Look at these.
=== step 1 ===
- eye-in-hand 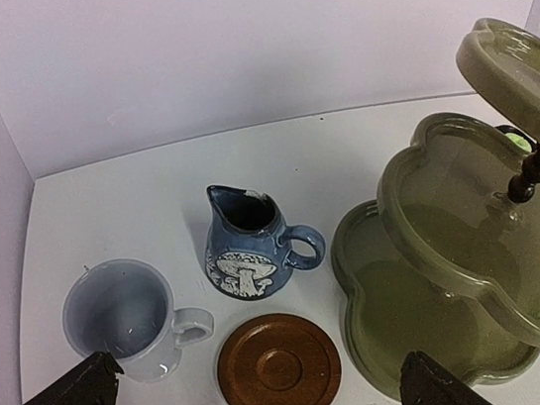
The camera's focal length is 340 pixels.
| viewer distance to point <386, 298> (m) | 0.329 |
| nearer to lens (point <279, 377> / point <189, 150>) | point <279, 377> |
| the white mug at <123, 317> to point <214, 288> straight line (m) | 0.103 |
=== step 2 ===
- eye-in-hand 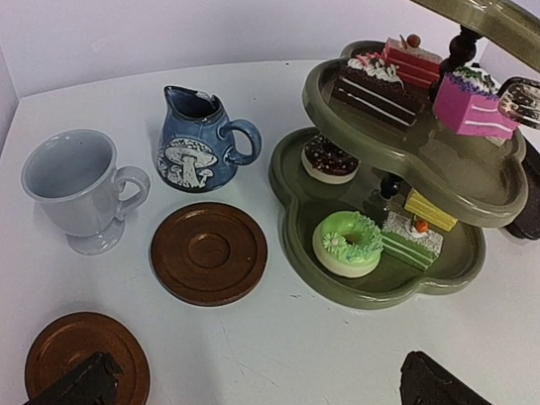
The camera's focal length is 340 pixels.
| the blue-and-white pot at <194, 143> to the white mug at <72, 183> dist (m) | 0.127 |
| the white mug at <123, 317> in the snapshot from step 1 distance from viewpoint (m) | 0.267 |
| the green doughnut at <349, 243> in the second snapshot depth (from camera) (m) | 0.311 |
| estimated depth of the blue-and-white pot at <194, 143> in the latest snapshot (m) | 0.325 |
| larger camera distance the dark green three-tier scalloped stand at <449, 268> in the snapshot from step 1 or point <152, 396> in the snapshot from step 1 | point <152, 396> in the snapshot from step 1 |
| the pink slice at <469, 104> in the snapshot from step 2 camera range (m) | 0.202 |
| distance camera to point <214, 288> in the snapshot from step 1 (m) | 0.340 |
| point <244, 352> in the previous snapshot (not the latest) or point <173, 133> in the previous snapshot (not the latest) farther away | point <173, 133> in the previous snapshot (not the latest) |
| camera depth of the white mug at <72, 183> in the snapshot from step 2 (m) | 0.284 |
